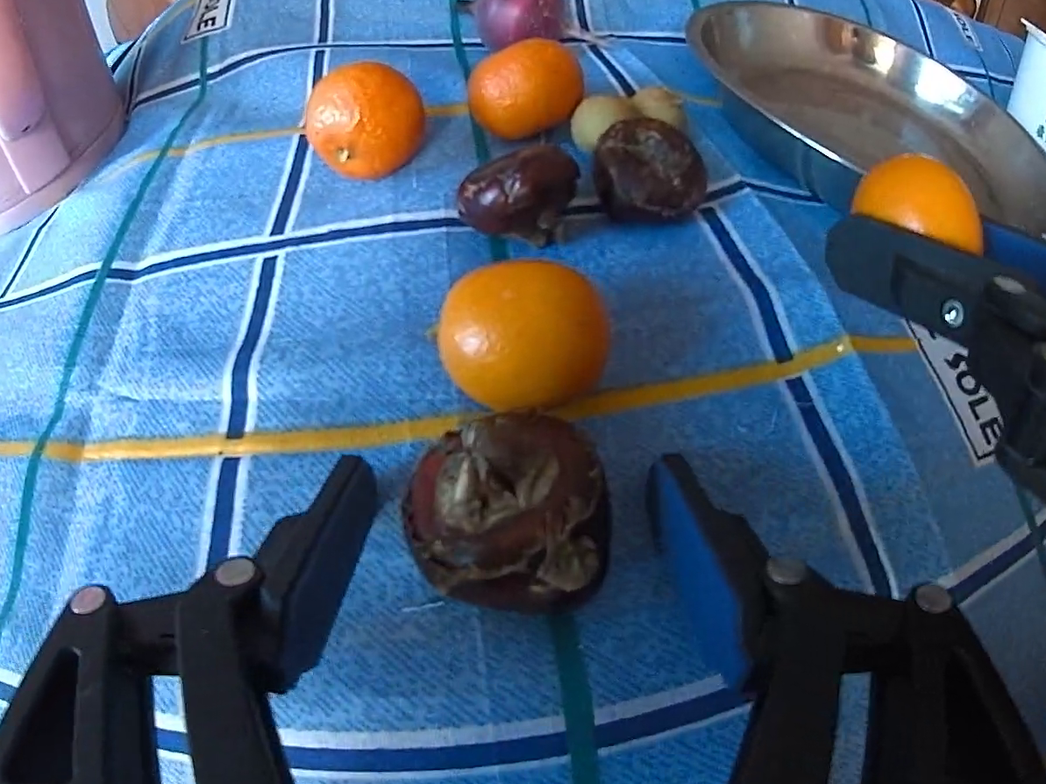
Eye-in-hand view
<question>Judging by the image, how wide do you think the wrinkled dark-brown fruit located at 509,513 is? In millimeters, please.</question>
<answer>41 mm</answer>
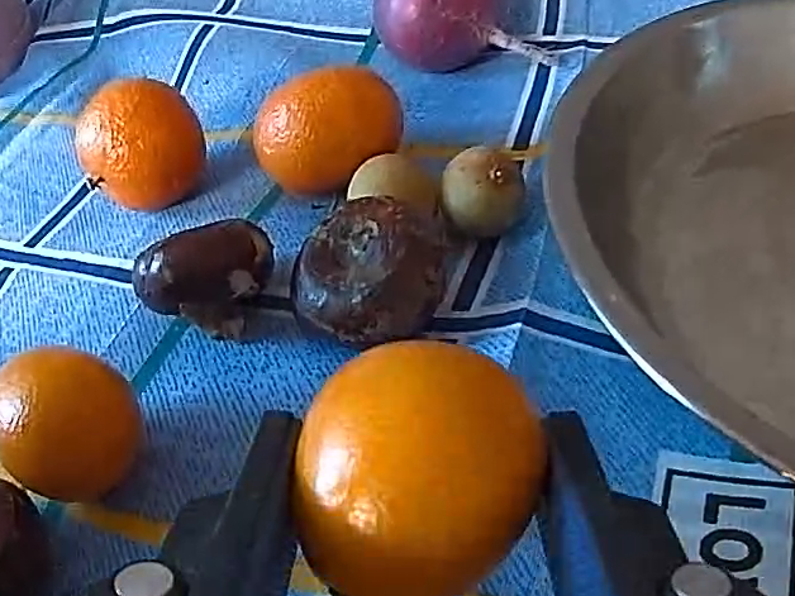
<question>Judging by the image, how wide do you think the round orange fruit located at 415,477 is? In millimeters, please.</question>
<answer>34 mm</answer>
